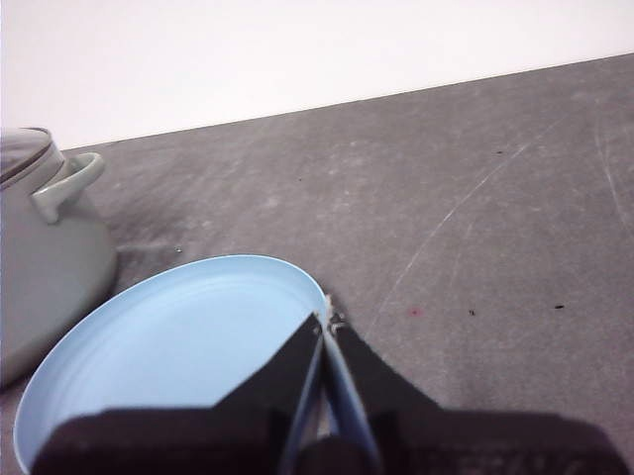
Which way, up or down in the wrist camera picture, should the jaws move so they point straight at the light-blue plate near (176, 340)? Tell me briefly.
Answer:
Down, in its own frame.
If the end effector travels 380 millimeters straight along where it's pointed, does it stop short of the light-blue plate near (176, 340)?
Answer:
no
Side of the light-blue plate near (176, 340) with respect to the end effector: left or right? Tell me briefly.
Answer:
Left, judging by the image.
